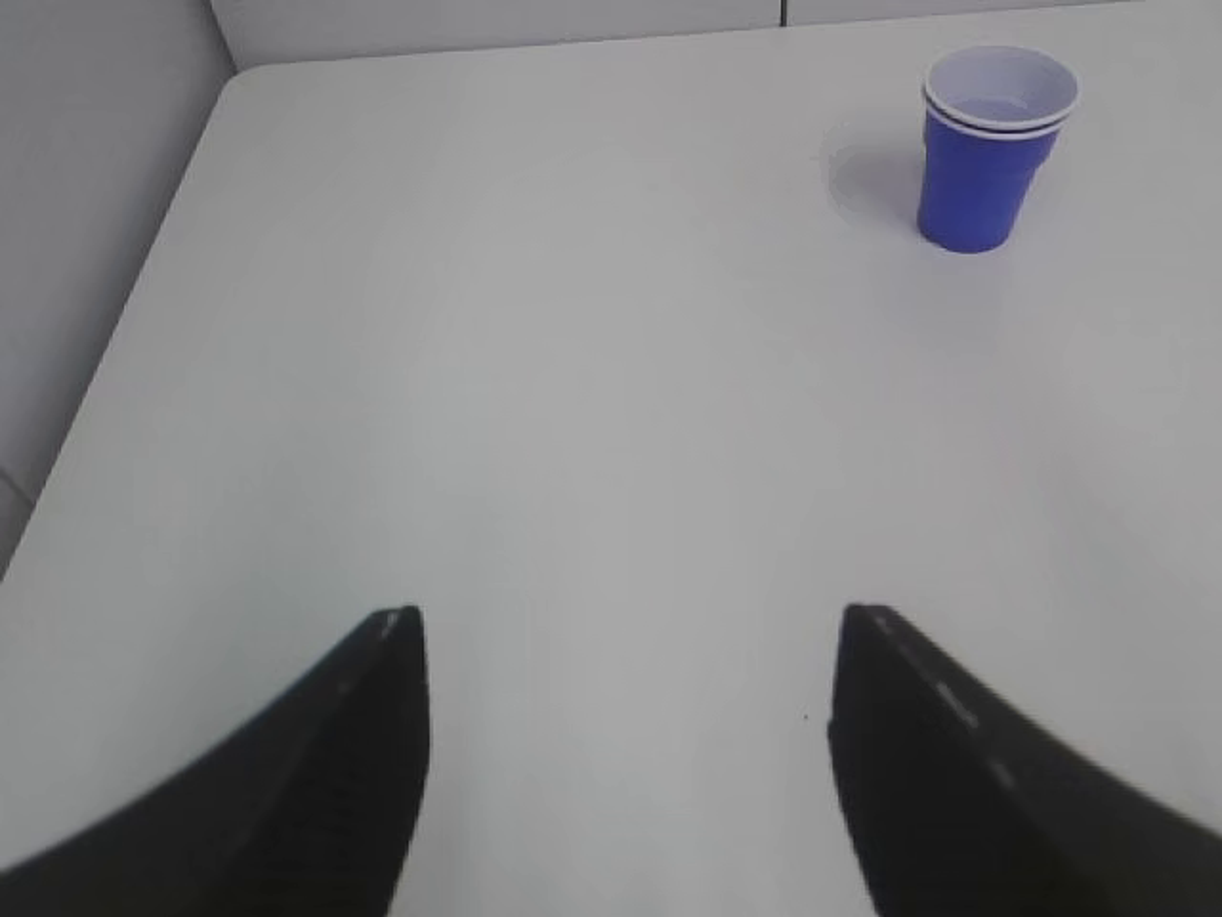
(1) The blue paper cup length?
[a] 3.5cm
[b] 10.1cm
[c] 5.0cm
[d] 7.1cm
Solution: [b]
